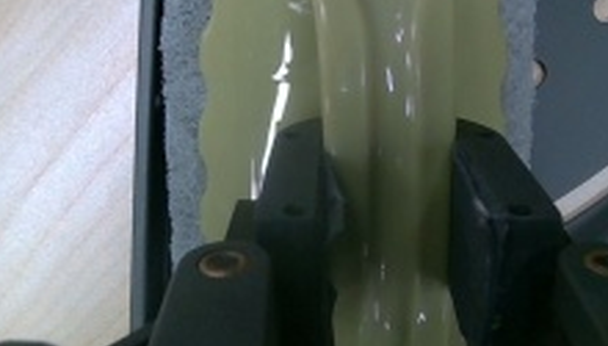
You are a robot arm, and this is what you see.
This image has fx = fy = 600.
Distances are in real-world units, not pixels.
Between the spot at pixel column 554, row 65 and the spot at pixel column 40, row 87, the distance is 14.3 cm.
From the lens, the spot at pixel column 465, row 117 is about 10.1 cm away.
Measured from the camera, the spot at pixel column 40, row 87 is 16.2 cm away.
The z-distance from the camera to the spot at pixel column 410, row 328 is 9.5 cm.
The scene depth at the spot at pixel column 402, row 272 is 9.3 cm.
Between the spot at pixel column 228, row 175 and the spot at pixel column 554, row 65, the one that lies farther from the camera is the spot at pixel column 554, row 65.
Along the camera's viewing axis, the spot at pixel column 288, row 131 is 9.4 cm out.
